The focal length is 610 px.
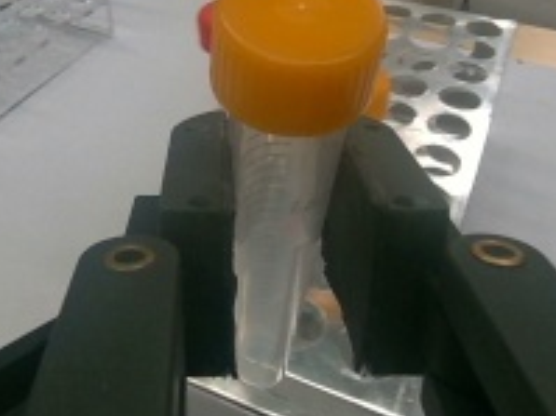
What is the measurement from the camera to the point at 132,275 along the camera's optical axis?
0.226 feet

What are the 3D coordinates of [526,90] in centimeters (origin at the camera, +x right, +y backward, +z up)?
(16.4, -41.2, 7.9)

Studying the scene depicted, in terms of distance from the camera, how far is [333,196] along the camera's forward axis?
0.096m

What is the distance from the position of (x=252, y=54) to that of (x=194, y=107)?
33.2 centimetres

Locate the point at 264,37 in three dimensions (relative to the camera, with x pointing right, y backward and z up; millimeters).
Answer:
(-2, -64, 18)

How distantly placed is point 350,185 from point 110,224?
243 mm

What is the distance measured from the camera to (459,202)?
8.85 inches

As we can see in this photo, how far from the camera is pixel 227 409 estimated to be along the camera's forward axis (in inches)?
7.97

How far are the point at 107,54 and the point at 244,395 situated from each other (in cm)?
31.1

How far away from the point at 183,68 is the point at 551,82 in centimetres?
25.2

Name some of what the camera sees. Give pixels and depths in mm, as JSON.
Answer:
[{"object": "tube", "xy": [278, 241], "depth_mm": 93}]

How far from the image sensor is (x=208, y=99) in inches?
15.54

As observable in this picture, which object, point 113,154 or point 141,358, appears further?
point 113,154

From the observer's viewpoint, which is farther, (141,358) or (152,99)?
(152,99)

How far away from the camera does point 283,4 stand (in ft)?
0.216

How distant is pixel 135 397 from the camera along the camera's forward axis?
0.175 feet

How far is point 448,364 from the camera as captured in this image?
3.11 inches

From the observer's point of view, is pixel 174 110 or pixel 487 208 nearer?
pixel 487 208
